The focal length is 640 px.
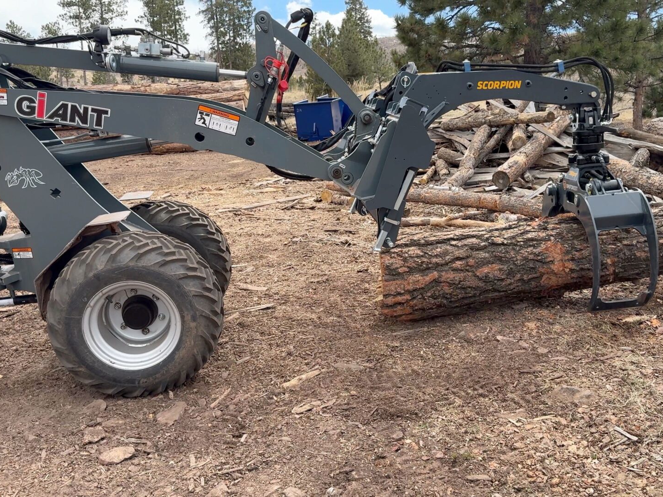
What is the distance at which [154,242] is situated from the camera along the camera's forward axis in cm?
433

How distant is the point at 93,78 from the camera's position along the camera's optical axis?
106ft

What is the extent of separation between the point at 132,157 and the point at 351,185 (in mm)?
16064

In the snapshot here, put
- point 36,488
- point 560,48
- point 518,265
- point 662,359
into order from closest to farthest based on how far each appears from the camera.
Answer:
point 36,488 < point 662,359 < point 518,265 < point 560,48

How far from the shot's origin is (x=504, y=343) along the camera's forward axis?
474 cm

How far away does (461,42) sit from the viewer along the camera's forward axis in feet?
47.4

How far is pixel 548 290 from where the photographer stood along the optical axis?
5.27 metres

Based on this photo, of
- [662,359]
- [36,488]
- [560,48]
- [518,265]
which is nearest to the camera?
[36,488]

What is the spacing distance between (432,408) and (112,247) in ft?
7.56

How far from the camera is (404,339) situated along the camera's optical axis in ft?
16.5

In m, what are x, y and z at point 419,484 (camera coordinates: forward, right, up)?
(3.19, 0.45, -1.19)

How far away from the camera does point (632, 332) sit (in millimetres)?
4778

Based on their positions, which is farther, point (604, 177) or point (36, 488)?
point (604, 177)

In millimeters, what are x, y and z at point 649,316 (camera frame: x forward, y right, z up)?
(5020, 2584, -556)

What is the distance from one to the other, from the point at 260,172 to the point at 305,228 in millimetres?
6298

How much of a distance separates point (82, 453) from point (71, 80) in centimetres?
4425

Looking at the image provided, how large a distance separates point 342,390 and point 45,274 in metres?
2.21

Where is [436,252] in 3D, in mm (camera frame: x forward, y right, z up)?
(5138, 858, -32)

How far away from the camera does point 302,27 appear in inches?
188

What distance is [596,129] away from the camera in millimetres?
5204

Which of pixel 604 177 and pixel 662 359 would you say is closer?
pixel 662 359

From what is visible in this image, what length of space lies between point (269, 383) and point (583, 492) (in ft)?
7.26

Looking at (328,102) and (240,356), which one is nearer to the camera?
(240,356)
